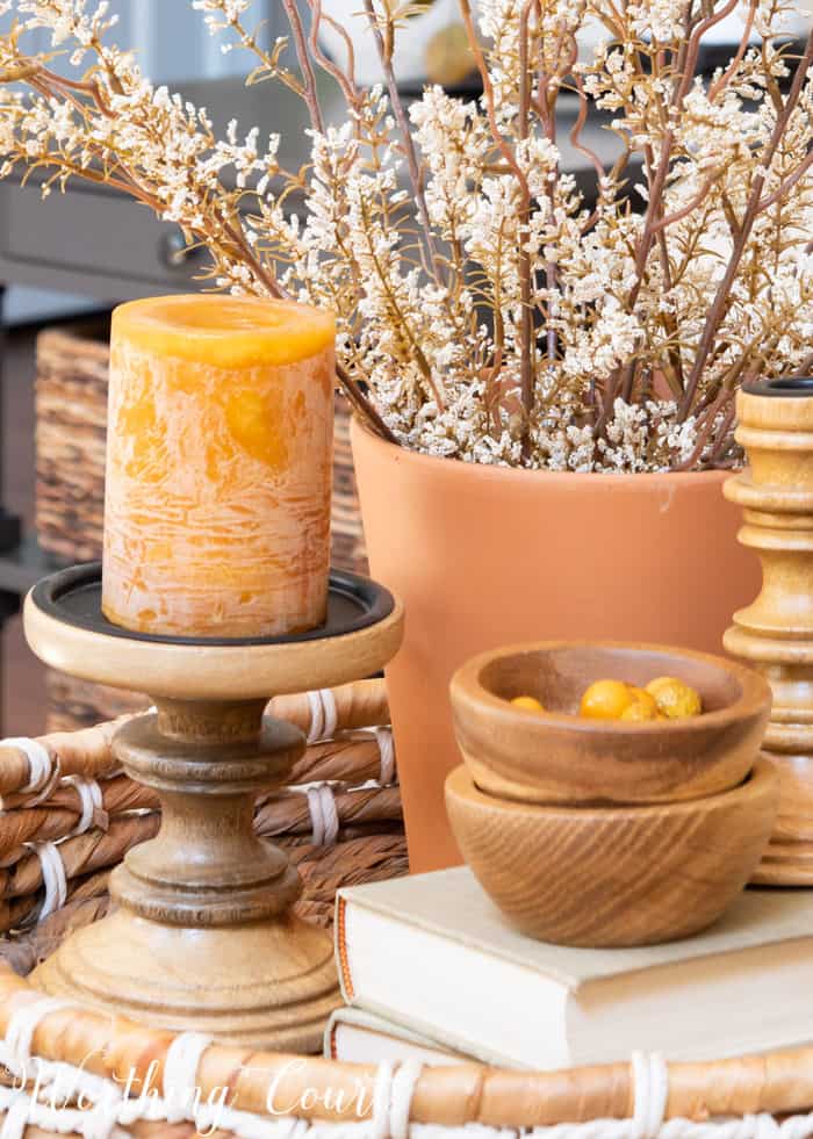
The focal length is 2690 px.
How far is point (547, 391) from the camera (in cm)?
108.9
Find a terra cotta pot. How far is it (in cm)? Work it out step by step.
Location: (530, 583)
Opposite edges: (387, 670), (725, 499)
Apparent size = sqrt((725 - 387)^2 + (670 - 499)^2) = 379 px
Real size: about 14.5 cm
Distance from the camera = focal length * real size / apparent size = 2690 * 14.5 / 379 = 102.9 cm
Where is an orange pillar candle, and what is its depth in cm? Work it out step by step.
Location: (218, 467)
Opposite edges: (211, 634), (225, 297)
Apparent size = sqrt((225 - 211)^2 + (634 - 297)^2) = 337 px
Real size: about 12.0 cm
Distance from the camera = focal length * real size / apparent size = 2690 * 12.0 / 337 = 95.8 cm
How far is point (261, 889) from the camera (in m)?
0.99
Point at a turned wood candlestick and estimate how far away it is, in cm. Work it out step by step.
Location: (206, 837)
Opposite edges: (206, 1032), (209, 642)
Apparent size = sqrt((209 - 206)^2 + (1032 - 642)^2) = 390 px
Real size: about 14.1 cm
Distance from the camera = focal length * real size / apparent size = 2690 * 14.1 / 390 = 97.3 cm
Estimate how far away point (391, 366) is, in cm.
109.1
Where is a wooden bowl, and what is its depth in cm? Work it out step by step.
Location: (613, 859)
Opposite edges: (469, 864), (760, 857)
Apparent size = sqrt((760 - 469)^2 + (864 - 857)^2) = 291 px
Real size: about 9.3 cm
Distance from the camera = focal length * real size / apparent size = 2690 * 9.3 / 291 = 86.0 cm
